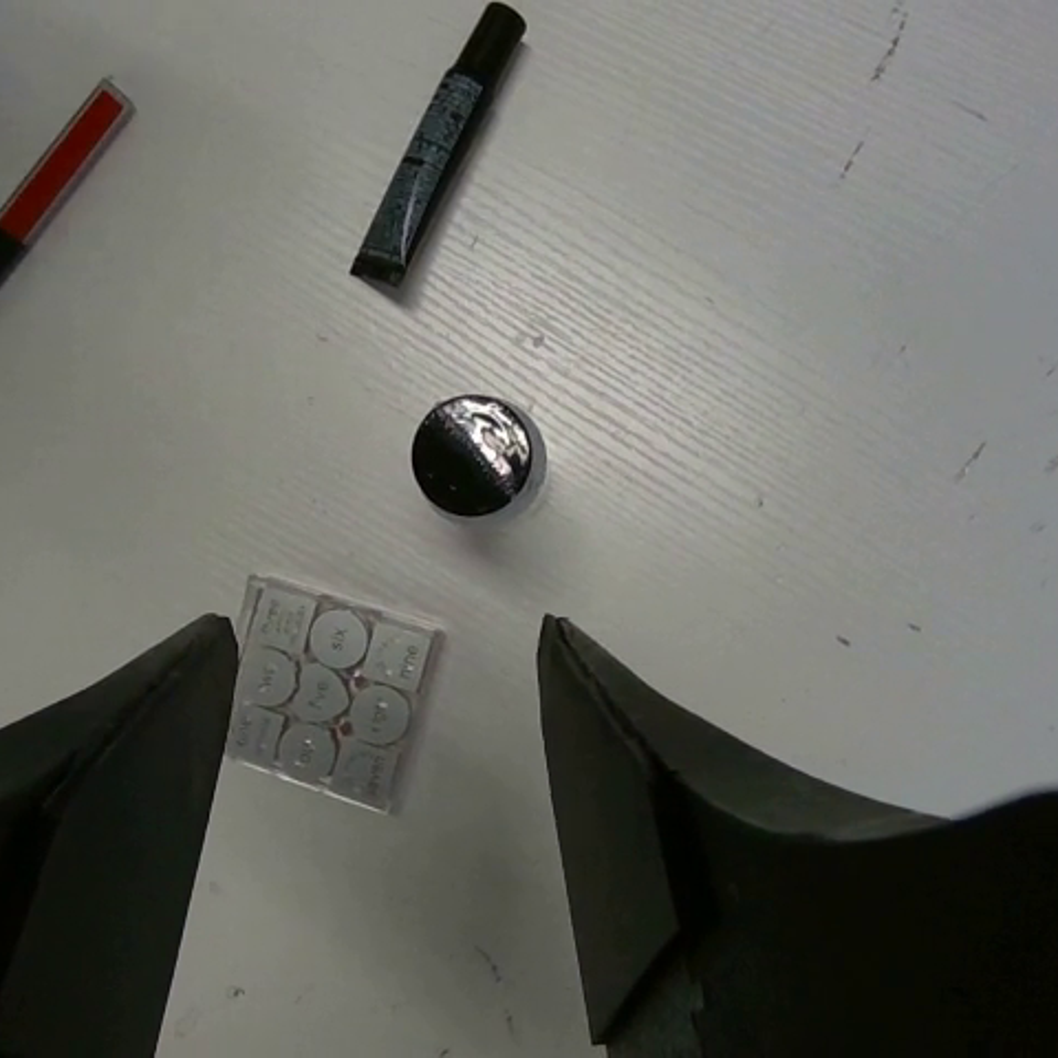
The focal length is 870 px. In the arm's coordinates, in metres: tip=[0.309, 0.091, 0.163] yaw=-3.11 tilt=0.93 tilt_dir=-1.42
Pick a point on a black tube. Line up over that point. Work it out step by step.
Black tube: at (468, 89)
Where the gripper would land: (471, 605)
Offset right in the image ≈ 0.000 m
Offset up in the image ≈ 0.168 m
Image right, in the arm's axes = (cos(yaw), sin(yaw)) = (cos(-3.11), sin(-3.11)) = (-1.000, -0.032)
Image up, in the arm's axes = (-sin(yaw), cos(yaw)) = (0.032, -1.000)
Move = offset right * image right + offset up * image up = 0.000 * (-1.000, -0.032) + 0.168 * (0.032, -1.000) = (0.005, -0.168) m
Goal = tip + move = (0.309, 0.091) + (0.005, -0.168) = (0.314, -0.077) m
Length of the move = sqrt(0.005^2 + (-0.168)^2) = 0.168 m
Already lined up (within 0.02 m)? 0.168 >= 0.02, so no
